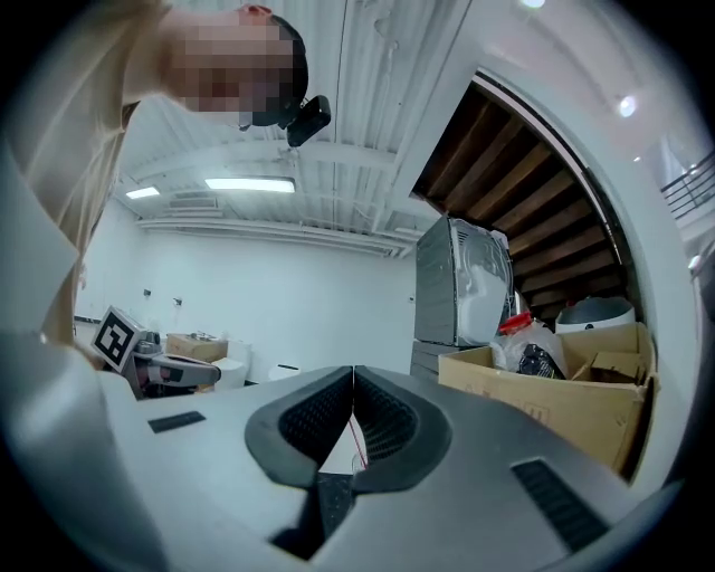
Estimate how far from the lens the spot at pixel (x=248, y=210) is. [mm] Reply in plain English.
The camera is separated from the spot at pixel (x=248, y=210) by 2592 millimetres.
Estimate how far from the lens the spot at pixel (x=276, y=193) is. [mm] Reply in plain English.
The camera is separated from the spot at pixel (x=276, y=193) by 2194 millimetres.
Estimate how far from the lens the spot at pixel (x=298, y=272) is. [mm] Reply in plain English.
The camera is separated from the spot at pixel (x=298, y=272) by 2777 millimetres.
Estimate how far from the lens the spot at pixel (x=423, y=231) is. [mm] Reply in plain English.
The camera is separated from the spot at pixel (x=423, y=231) by 2355 millimetres.
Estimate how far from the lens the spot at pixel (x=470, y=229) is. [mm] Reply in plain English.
The camera is separated from the spot at pixel (x=470, y=229) by 983 millimetres.
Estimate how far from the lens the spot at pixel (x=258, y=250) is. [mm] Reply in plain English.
The camera is separated from the spot at pixel (x=258, y=250) by 2769 millimetres.
